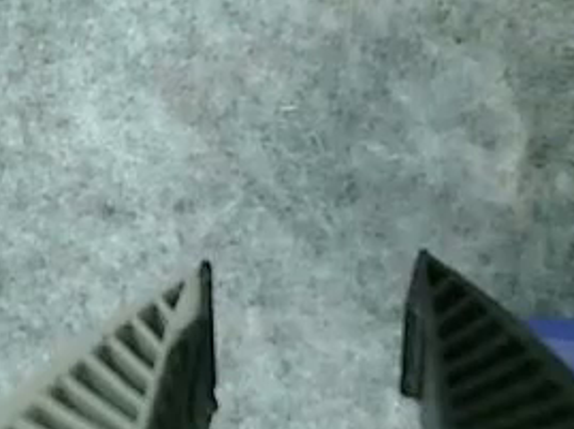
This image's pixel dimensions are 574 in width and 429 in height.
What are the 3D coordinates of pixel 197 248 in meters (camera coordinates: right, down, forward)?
(-0.014, 0.005, 0.153)

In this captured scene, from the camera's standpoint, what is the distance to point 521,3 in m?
0.150

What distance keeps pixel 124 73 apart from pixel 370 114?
0.039m

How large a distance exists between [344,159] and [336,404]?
0.039 m

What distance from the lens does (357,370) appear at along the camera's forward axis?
155mm

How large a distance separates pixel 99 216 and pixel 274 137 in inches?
1.18

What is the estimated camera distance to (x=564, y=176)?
0.153m

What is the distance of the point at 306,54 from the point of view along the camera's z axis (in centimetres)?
15.0

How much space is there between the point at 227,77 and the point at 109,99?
18 millimetres

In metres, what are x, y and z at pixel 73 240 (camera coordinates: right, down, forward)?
(-0.033, 0.004, 0.152)

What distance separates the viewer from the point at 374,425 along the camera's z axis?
6.14 inches

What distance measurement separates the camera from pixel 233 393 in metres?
0.155

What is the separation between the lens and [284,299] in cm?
15.4

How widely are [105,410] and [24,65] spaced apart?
7.0 cm

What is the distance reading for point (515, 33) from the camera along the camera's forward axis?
151 millimetres

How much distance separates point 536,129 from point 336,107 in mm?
32

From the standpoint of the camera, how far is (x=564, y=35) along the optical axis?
0.151m

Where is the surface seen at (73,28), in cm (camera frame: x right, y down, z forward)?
(-3.3, -2.9, 14.9)
